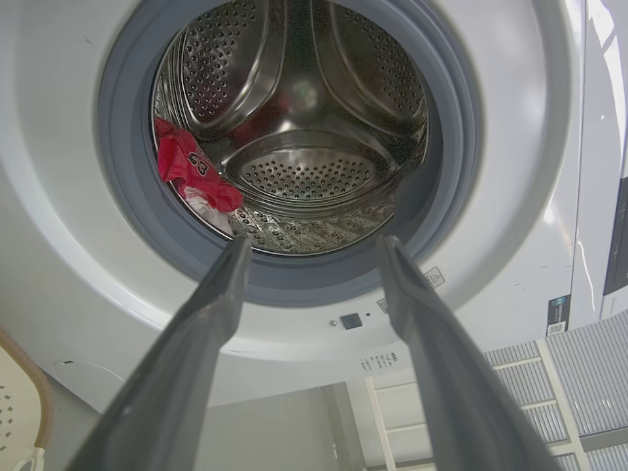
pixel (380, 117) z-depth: 62.8 cm
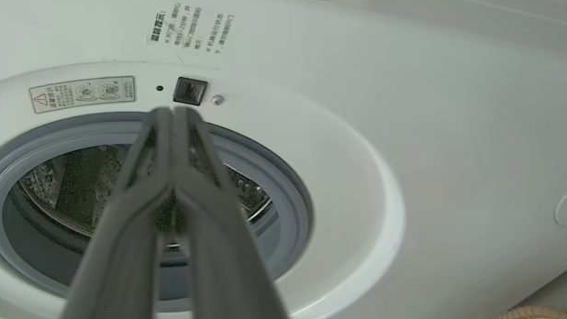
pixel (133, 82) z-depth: 31.1 cm
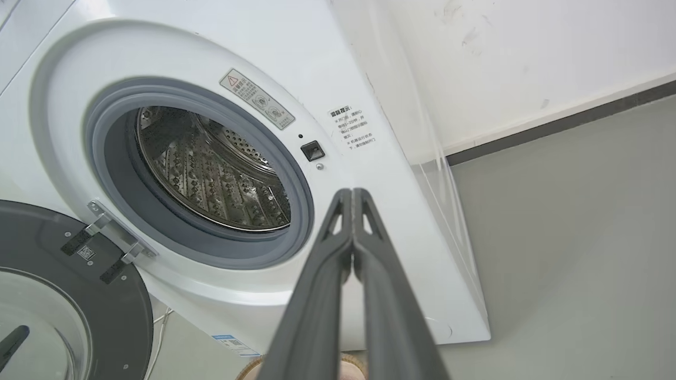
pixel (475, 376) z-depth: 49.5 cm
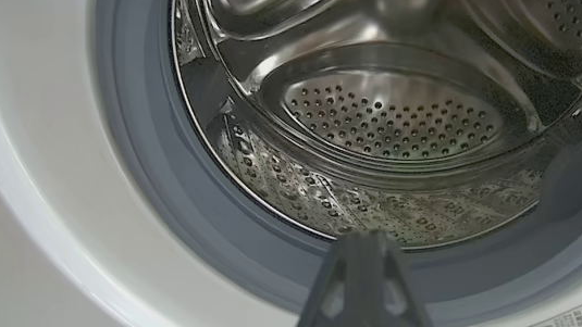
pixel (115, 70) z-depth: 33.7 cm
